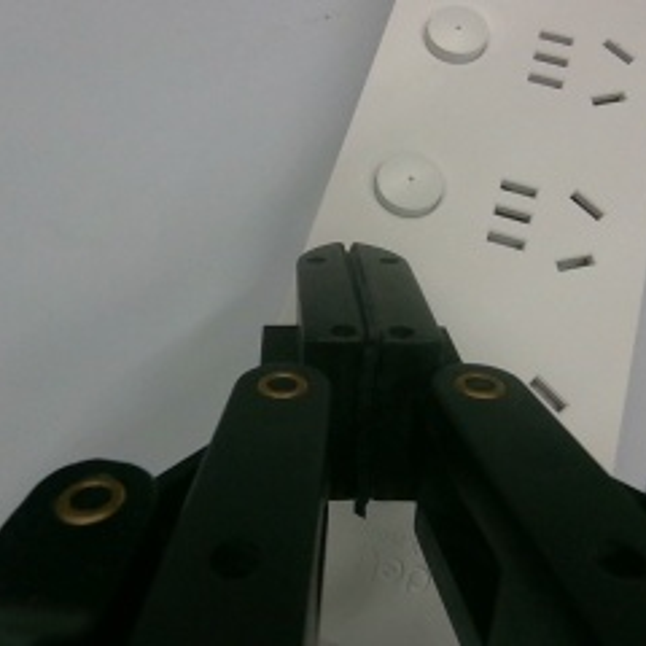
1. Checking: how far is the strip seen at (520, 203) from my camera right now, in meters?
0.12
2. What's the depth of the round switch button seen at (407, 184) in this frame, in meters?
0.12
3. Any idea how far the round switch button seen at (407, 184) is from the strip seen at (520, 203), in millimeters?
24
